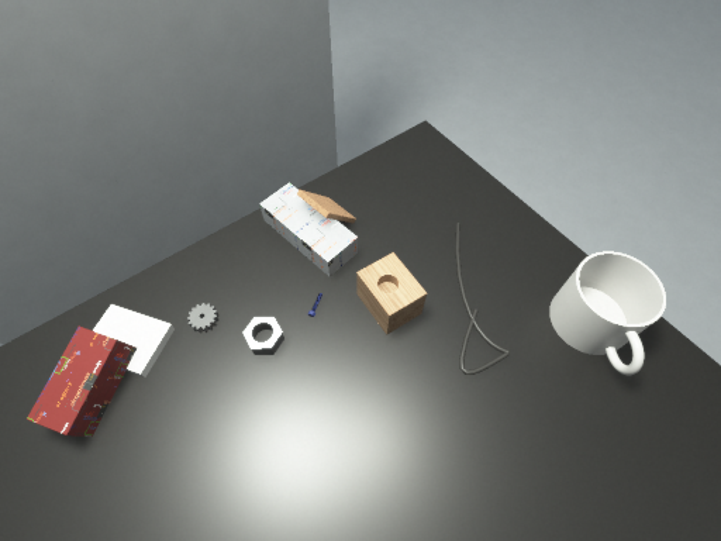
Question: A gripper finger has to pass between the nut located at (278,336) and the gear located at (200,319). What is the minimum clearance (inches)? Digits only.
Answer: 1.6

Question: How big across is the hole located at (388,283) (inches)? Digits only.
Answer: 0.9

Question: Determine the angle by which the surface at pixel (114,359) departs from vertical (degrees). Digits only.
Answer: 1

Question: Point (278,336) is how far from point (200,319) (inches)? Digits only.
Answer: 3.8

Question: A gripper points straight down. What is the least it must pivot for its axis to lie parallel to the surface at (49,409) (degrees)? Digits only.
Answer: 79

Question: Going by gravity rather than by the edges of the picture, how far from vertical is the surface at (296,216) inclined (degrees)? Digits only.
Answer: 90

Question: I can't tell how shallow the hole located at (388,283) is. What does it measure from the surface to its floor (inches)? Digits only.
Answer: 0.7

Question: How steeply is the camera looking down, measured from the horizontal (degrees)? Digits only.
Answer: 59

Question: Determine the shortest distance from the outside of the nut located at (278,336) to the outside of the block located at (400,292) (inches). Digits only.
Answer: 4.0

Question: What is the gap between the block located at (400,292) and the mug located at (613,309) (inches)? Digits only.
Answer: 6.1

